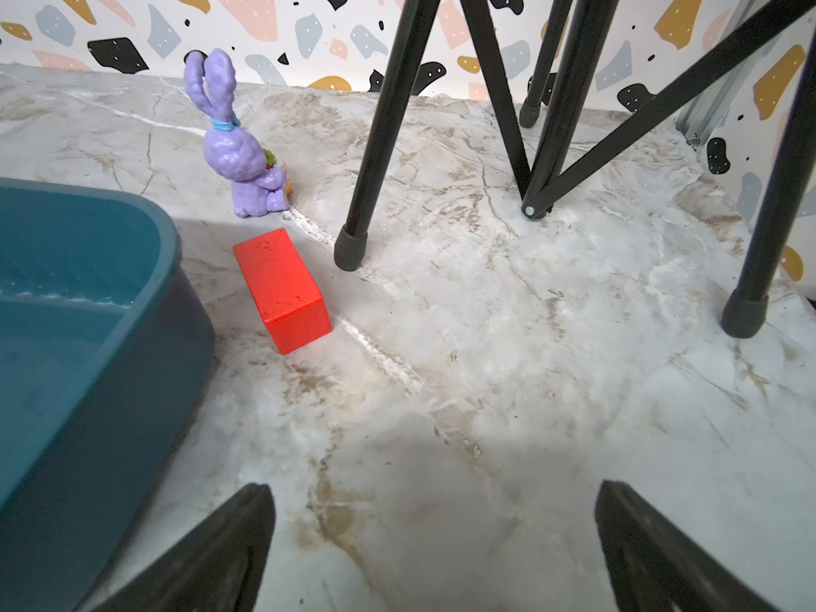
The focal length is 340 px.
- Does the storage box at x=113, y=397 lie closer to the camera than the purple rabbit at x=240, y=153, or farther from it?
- Closer
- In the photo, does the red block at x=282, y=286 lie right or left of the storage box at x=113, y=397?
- Right
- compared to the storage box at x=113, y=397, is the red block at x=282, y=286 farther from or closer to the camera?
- Farther
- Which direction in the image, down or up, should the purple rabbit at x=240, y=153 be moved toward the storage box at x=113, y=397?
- Down
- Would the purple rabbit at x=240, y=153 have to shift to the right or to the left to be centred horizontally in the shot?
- Right
